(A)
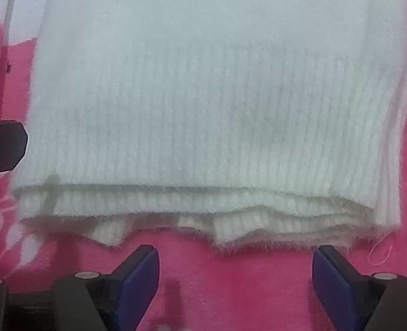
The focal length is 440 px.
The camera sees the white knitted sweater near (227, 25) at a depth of 7 in.
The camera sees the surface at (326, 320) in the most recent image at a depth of 7 in.
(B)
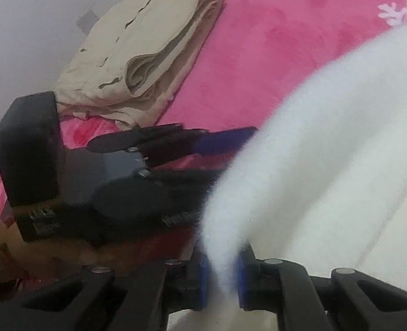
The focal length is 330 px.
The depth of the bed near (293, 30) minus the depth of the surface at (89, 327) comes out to 9 in.
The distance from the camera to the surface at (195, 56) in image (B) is 14 in.
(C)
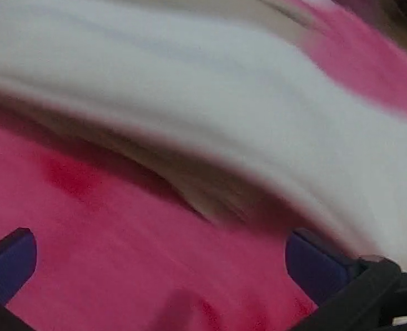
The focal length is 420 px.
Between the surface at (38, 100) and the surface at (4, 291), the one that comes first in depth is the surface at (4, 291).
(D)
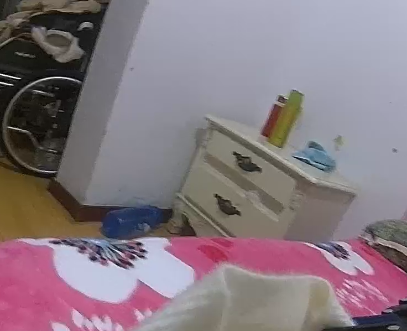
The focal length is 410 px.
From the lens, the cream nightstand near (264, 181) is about 57 in away.
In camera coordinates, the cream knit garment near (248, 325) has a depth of 7 in.
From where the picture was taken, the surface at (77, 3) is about 65 in away.
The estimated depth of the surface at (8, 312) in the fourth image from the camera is 13 in.
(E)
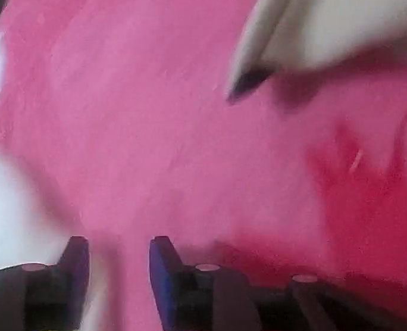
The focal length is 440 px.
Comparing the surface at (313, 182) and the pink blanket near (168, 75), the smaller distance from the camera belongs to the surface at (313, 182).
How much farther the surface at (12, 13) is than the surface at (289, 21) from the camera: 12 in.
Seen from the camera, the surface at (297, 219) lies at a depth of 6 in.
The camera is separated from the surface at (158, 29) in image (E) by 9 in.
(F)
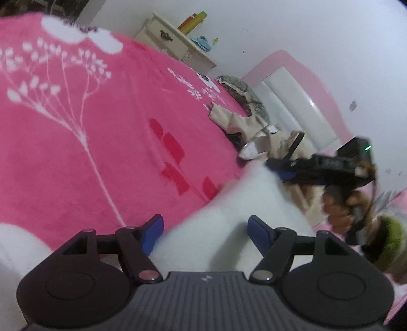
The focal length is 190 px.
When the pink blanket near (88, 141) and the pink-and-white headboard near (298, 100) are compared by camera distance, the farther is the pink-and-white headboard.
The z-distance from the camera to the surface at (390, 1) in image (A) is 7 in.
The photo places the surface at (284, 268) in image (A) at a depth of 8 in.
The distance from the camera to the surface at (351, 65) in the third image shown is 16 in.
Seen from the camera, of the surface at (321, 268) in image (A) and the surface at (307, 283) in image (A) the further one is the surface at (307, 283) in image (A).
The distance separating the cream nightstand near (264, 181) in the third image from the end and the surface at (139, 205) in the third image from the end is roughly 22 in.
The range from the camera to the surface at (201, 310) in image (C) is 8 in.
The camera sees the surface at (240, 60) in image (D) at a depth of 64 in.
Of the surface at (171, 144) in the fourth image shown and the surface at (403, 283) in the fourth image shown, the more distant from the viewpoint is the surface at (171, 144) in the fourth image shown.
